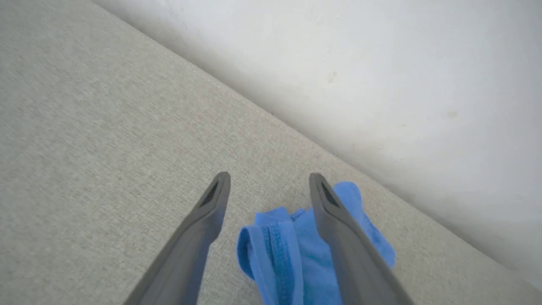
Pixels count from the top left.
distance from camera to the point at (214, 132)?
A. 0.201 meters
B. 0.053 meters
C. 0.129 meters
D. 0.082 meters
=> A
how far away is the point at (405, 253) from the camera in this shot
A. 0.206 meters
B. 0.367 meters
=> A
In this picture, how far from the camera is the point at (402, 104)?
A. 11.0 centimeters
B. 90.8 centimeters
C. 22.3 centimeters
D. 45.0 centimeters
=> C
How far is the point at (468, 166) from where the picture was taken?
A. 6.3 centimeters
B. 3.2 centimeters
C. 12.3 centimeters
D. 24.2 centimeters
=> D
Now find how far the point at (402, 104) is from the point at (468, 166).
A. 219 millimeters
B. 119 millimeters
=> B
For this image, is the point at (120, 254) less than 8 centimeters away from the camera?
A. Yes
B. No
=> B
